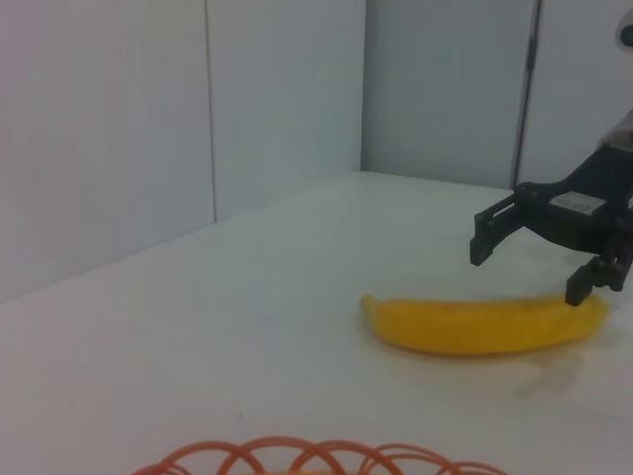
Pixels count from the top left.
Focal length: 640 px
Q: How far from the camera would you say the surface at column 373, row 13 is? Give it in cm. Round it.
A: 95 cm
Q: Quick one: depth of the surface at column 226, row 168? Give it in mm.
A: 737 mm
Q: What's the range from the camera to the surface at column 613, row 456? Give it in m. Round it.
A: 0.35 m
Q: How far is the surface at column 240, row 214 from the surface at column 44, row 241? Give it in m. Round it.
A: 0.26 m
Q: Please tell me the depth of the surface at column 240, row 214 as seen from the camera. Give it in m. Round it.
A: 0.77 m
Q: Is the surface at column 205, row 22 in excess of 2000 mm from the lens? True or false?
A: false
